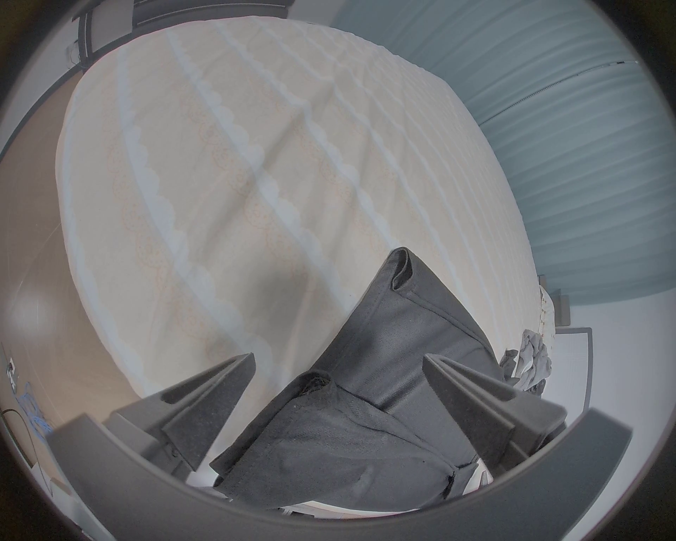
Give me the range from the camera to the point at x=353, y=181. Use meters. Just the number.
0.166

Need the closer of the point at x=471, y=188 and the point at x=308, y=350 to the camera.
point at x=308, y=350

I need to know which of the point at x=438, y=185 and the point at x=403, y=248 is farther from the camera.
point at x=438, y=185

Which is nearer in depth, the point at x=222, y=328 or the point at x=364, y=161?
point at x=222, y=328

Any idea how far the point at x=222, y=328 is from the point at x=471, y=188 (meters)? Just the number.
0.488

